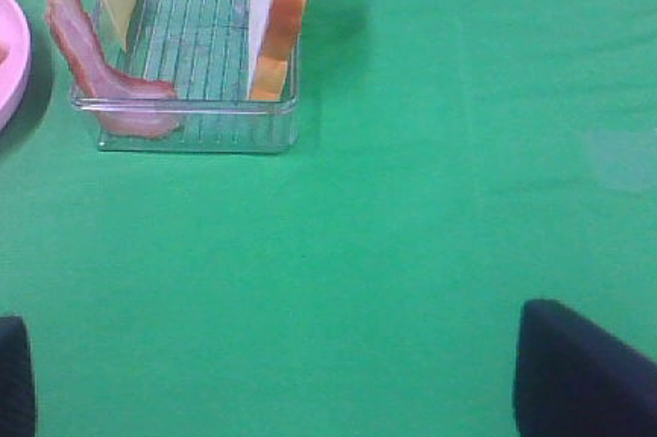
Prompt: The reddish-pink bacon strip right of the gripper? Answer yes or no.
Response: No

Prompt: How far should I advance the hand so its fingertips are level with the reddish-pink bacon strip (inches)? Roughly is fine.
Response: 13 inches more.

